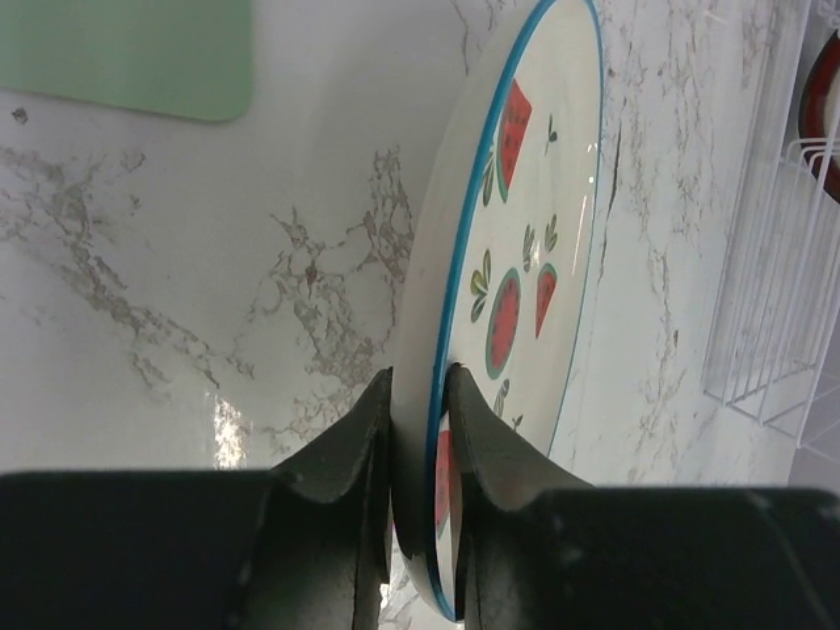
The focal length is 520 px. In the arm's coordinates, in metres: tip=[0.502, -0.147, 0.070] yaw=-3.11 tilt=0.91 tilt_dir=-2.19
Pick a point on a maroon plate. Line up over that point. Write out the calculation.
Maroon plate: pixel (815, 97)
Where the gripper would land: (328, 342)
Gap right in the picture ≈ 0.423 m
Gap up in the picture ≈ 0.136 m
Picture right, in the arm's axes = (cos(yaw), sin(yaw)) = (cos(-3.11), sin(-3.11)) = (-1.000, -0.032)
Picture up, in the arm's axes = (-sin(yaw), cos(yaw)) = (0.032, -1.000)
Move = gap right * picture right + gap up * picture up = 0.423 * (-1.000, -0.032) + 0.136 * (0.032, -1.000) = (-0.419, -0.150) m
New position = tip + move = (0.502, -0.147) + (-0.419, -0.150) = (0.083, -0.297) m
Length of the move = sqrt((-0.419)^2 + (-0.150)^2) = 0.445 m
Lined up already (within 0.02 m)? 0.445 >= 0.02, so no
